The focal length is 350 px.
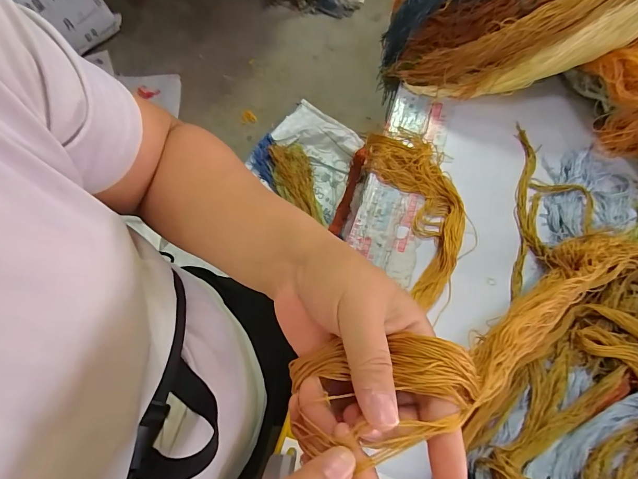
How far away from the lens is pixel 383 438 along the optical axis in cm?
16.1

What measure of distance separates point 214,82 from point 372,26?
64.5 centimetres

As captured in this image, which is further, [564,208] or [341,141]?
[341,141]

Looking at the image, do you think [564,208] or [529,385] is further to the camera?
[564,208]

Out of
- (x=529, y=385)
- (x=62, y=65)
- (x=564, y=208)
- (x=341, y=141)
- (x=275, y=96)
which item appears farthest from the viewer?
(x=275, y=96)

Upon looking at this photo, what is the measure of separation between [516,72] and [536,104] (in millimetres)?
82

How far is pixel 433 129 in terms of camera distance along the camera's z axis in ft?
1.56

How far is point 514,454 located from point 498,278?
0.566ft

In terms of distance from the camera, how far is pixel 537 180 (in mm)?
443

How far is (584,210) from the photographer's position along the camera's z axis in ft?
1.37

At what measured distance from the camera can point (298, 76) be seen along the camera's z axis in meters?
1.32

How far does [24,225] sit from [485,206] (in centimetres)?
43.9

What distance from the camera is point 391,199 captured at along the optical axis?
433 mm

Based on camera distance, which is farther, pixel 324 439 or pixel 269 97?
pixel 269 97

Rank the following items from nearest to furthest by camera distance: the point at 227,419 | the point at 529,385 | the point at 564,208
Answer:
the point at 227,419 → the point at 529,385 → the point at 564,208

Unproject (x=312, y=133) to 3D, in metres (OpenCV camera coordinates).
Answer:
(-0.022, -0.358, 1.181)

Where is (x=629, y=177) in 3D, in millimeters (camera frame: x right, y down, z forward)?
(393, -78, 439)

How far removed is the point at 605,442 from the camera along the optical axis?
0.31 metres

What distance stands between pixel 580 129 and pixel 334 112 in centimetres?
88.5

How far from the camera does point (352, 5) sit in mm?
1393

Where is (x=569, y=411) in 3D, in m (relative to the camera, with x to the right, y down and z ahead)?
(0.239, 0.164, 0.329)

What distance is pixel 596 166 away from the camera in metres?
0.45

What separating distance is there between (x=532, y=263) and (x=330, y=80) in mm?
1097
